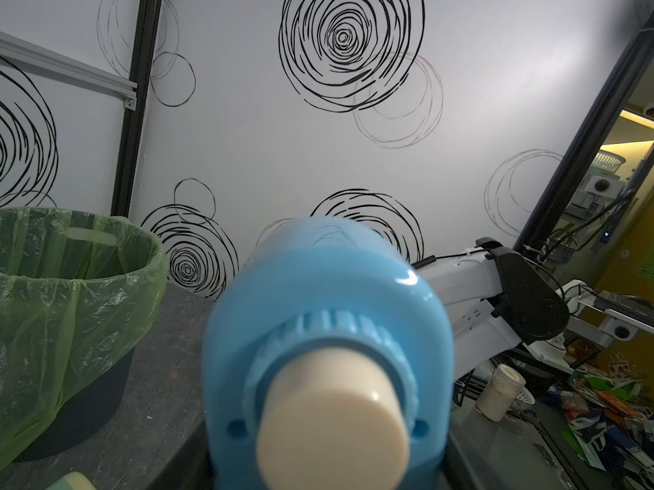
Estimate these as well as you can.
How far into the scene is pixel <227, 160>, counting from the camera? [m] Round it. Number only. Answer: 0.73
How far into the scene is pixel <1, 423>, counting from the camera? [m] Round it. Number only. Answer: 0.24
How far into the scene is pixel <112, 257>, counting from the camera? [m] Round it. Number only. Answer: 0.43
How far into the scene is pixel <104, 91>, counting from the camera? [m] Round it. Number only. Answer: 0.63
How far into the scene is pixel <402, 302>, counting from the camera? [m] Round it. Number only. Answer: 0.06
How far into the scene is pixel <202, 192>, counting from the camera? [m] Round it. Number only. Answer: 0.75
